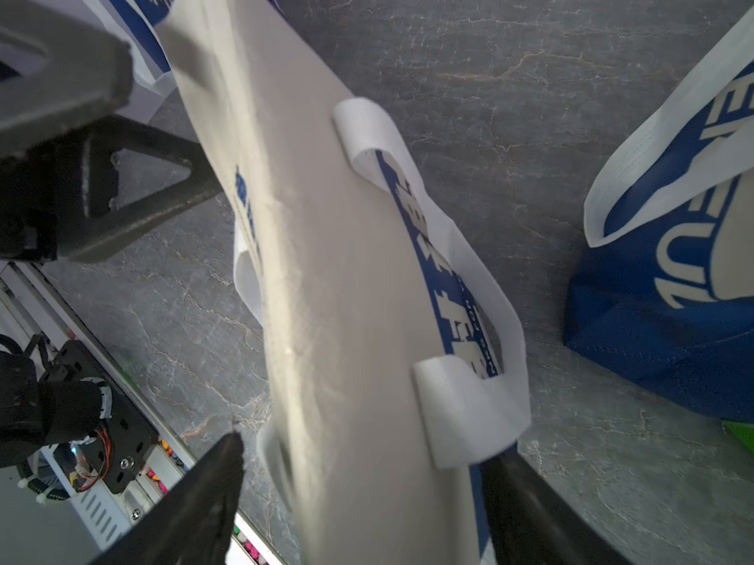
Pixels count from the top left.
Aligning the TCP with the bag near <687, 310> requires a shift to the right.
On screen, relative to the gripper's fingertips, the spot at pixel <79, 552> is lower.
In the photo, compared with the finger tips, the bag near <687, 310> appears higher.
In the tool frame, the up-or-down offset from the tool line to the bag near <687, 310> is 0.4 centimetres up.
